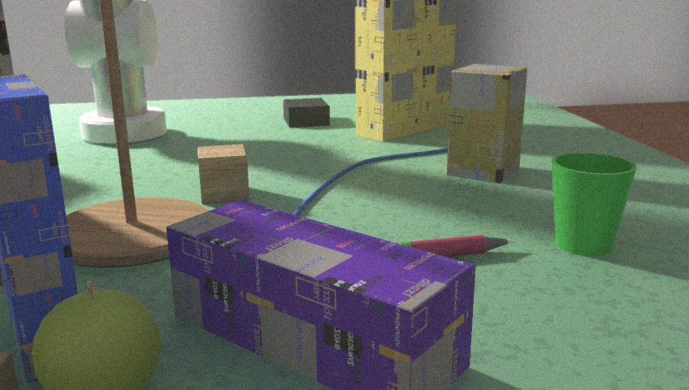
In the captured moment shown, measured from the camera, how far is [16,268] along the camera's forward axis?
388 mm

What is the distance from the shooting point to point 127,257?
56.6cm

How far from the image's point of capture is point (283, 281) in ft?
1.323

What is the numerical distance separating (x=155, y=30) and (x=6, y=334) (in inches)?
25.54

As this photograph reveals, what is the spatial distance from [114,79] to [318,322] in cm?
32.1

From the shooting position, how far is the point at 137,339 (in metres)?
0.370

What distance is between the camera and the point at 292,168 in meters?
0.849

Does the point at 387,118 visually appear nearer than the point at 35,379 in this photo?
No

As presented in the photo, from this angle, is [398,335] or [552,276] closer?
[398,335]

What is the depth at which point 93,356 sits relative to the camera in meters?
0.355

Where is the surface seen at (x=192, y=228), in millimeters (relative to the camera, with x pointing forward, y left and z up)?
(459, 105, -23)

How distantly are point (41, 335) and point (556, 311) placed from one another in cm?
34.5

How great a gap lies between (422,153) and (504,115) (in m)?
0.167

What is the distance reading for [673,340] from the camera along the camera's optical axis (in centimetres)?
45.1

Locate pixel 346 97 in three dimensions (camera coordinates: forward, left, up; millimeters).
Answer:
(1312, -4, 191)

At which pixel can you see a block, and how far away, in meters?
[223, 174], 0.717 meters

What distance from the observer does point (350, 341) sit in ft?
1.250

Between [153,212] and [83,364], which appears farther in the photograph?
[153,212]
